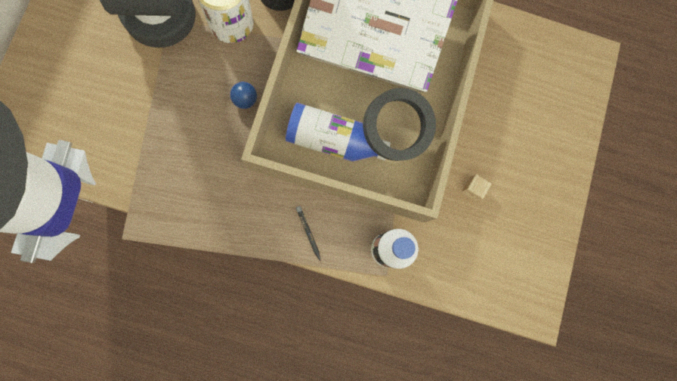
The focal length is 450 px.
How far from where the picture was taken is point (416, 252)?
2.103 feet

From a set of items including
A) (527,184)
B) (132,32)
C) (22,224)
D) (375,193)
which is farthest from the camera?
(527,184)

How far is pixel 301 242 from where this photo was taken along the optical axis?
2.360 ft

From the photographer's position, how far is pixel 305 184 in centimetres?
70.6

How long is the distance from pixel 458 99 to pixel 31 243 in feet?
1.935

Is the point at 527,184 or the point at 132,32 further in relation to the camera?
the point at 527,184

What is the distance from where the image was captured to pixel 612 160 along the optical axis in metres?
1.477

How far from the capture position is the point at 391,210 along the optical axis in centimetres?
71.3

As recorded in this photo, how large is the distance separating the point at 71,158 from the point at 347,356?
1065 millimetres

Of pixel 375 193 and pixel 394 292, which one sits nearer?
pixel 375 193

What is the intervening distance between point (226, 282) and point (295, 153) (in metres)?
0.727

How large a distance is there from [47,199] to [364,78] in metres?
0.525

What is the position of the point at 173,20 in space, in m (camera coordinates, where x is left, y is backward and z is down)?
(0.264, -0.723, -0.273)

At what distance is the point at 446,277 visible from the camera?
73.0 centimetres

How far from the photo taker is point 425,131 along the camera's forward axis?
67.8cm

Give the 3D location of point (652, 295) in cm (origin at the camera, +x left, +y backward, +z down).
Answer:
(-98.6, -141.8, 32.9)

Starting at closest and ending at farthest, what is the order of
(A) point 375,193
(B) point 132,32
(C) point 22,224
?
1. (C) point 22,224
2. (A) point 375,193
3. (B) point 132,32

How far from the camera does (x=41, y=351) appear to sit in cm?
126.6

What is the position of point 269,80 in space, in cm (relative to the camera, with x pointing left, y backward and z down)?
(10.4, -67.8, -16.5)

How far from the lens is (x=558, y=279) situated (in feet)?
2.437

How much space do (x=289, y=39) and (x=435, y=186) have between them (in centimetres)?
31.6

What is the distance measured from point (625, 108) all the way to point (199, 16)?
140.7 centimetres

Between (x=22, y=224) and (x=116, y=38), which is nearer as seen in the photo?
(x=22, y=224)
